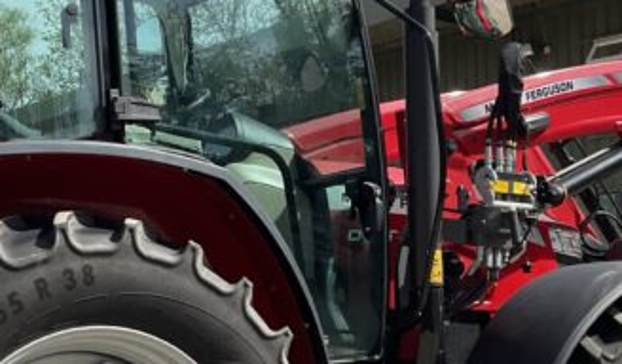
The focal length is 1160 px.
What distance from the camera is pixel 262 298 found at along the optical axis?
11.8ft

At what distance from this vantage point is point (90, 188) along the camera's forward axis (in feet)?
10.7

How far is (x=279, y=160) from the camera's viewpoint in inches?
149

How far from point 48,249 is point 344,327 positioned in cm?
136

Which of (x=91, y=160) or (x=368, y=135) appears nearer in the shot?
(x=91, y=160)

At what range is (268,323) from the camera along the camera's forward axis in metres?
3.62

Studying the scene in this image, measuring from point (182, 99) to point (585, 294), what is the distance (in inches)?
62.1

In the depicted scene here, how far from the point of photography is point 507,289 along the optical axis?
498 cm

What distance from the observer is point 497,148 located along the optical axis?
175 inches

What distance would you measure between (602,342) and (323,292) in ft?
3.35

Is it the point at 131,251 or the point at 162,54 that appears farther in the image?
the point at 162,54

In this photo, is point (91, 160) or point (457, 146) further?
point (457, 146)

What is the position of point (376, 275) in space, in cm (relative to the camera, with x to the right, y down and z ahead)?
(22, 32, 395)

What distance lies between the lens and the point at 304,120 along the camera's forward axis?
3.91 metres

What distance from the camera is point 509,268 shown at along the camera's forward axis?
492cm

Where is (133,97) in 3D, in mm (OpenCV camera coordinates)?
(-524, -249, 3425)

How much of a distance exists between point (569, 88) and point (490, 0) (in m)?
1.05

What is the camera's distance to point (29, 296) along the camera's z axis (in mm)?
2741

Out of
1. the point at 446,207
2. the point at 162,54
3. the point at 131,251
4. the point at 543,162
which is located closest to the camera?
the point at 131,251

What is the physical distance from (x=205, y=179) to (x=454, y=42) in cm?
1121

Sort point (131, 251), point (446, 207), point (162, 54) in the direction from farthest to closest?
point (446, 207) → point (162, 54) → point (131, 251)

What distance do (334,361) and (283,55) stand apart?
1.03 meters

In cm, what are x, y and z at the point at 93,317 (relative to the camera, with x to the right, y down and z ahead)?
(-54, 34, 285)
